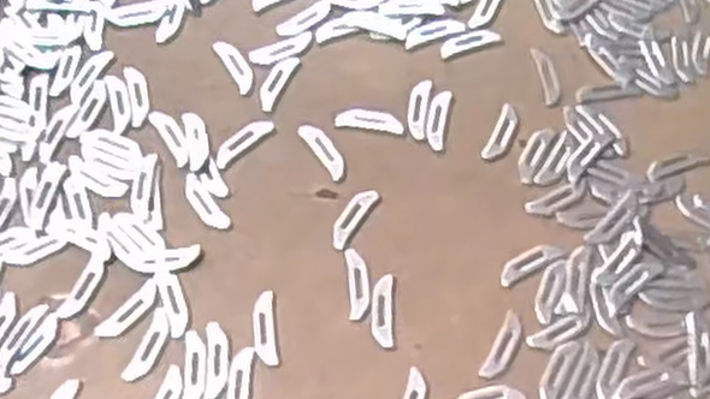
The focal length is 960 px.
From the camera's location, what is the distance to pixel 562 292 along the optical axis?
0.451m

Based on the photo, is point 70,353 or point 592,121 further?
point 592,121

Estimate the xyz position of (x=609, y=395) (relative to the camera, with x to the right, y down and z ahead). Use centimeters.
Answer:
(11.5, 8.9, 42.8)

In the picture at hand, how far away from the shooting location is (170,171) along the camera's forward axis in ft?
1.566

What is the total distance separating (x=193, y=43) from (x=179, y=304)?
0.489ft

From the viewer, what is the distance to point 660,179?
0.479m

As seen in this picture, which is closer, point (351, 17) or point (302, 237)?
point (302, 237)

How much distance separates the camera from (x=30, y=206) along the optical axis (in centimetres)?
46.6

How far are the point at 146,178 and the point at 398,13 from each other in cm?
16.3

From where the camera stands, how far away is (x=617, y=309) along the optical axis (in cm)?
44.8

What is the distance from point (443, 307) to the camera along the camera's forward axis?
447 millimetres

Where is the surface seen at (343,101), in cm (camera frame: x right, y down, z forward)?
(-0.6, -5.1, 49.8)

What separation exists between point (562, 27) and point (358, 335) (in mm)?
210

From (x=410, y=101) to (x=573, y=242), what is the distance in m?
0.110

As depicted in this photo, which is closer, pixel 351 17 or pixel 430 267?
pixel 430 267

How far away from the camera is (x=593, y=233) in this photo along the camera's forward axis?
0.465 m

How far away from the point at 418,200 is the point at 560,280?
0.079 meters

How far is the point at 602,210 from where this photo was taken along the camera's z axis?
469mm

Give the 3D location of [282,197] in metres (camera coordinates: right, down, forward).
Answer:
(-0.036, -0.001, 0.473)

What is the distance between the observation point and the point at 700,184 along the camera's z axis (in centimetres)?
47.8

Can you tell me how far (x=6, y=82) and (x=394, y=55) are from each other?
0.202 meters
